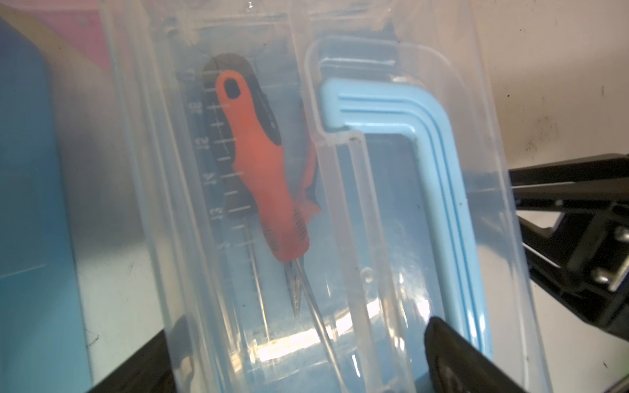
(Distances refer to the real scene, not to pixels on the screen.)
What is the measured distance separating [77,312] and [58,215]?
6.5 cm

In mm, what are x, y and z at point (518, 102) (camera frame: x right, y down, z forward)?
(229, -99, 268)

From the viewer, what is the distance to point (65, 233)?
0.16 meters

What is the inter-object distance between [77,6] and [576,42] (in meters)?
0.52

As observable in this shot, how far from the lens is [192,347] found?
0.10 metres

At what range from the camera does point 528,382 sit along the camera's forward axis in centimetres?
25.1

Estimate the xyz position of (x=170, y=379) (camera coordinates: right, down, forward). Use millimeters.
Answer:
(-51, 60, 80)

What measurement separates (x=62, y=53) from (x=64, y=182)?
8.8 cm

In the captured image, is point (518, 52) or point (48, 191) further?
point (518, 52)

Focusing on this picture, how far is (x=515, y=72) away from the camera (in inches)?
10.60

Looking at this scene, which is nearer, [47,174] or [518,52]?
[47,174]

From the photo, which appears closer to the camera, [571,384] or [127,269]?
[127,269]

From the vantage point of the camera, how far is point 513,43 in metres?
0.27

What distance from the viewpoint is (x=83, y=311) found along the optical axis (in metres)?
0.16

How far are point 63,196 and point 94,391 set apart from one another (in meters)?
0.17

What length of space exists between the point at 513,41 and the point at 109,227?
0.43 meters

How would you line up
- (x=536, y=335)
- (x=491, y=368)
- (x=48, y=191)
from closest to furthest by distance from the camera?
1. (x=491, y=368)
2. (x=48, y=191)
3. (x=536, y=335)

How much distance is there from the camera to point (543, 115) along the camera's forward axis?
0.28 m

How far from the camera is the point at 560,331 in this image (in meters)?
0.27

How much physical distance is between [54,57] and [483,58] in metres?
0.39

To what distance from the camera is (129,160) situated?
17.3 cm

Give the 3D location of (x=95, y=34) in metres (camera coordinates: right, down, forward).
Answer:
(-0.164, -0.113, 0.169)

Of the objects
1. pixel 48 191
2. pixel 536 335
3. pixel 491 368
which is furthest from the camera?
pixel 536 335
